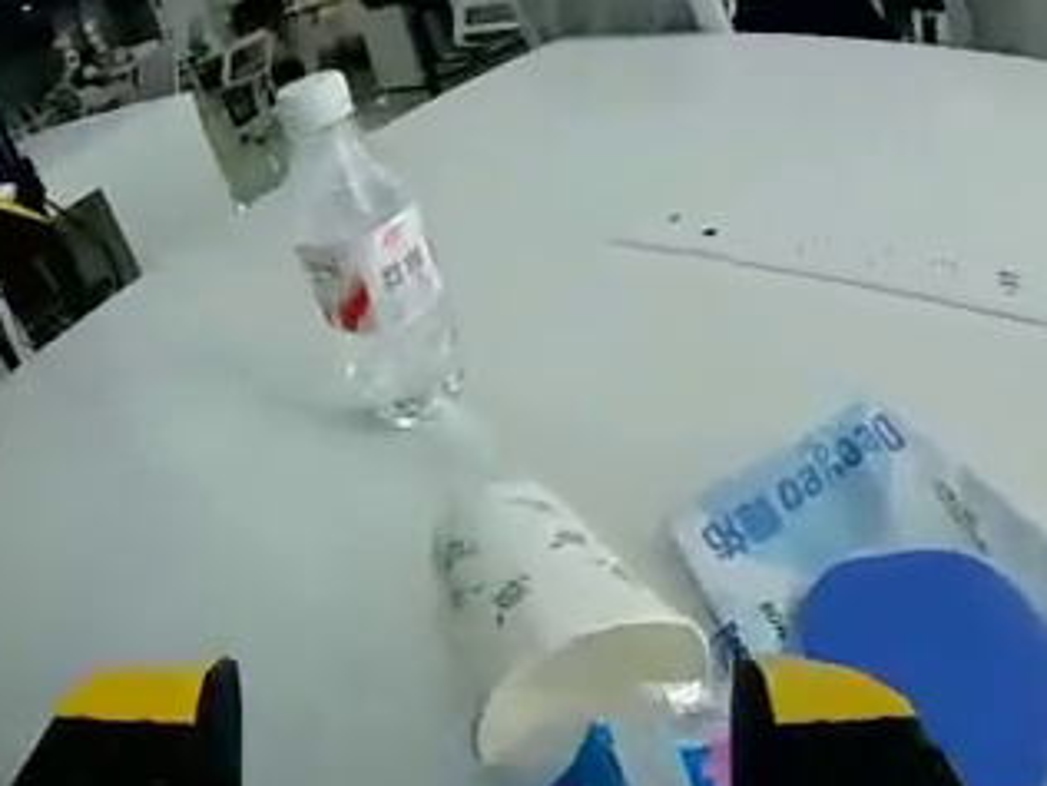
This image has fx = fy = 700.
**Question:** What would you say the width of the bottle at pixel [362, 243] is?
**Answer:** 5.7 centimetres

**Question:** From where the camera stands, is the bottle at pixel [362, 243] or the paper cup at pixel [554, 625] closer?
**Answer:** the paper cup

